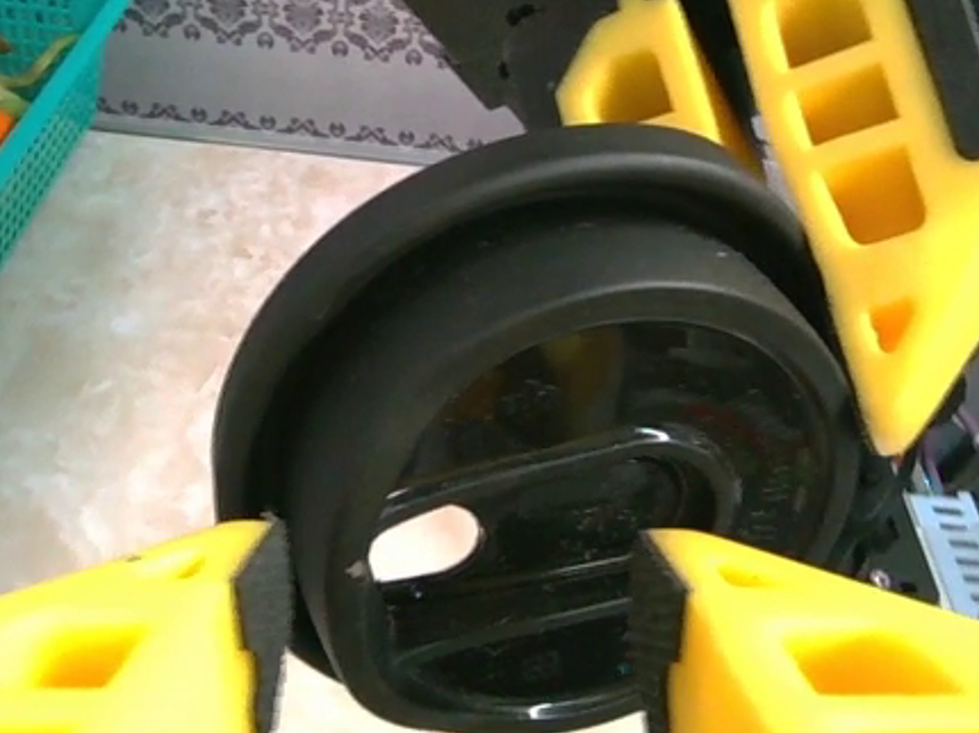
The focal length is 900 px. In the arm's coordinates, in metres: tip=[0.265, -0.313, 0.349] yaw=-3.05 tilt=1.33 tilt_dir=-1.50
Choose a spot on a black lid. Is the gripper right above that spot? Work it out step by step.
Black lid: pixel (563, 440)
Going straight down, the gripper lands at: (436, 697)
Error right in the image ≈ 0.012 m
Error up in the image ≈ 0.018 m
Image right, in the arm's axes = (cos(yaw), sin(yaw)) = (cos(-3.05), sin(-3.05)) = (-0.996, -0.091)
Image up, in the arm's axes = (-sin(yaw), cos(yaw)) = (0.091, -0.996)
Move = error right * image right + error up * image up = 0.012 * (-0.996, -0.091) + 0.018 * (0.091, -0.996) = (-0.010, -0.019) m
New position = tip + move = (0.265, -0.313) + (-0.010, -0.019) = (0.255, -0.332) m
Distance to move = sqrt((-0.010)^2 + (-0.019)^2) = 0.021 m
Lined up (within 0.02 m)? 0.021 >= 0.02, so no
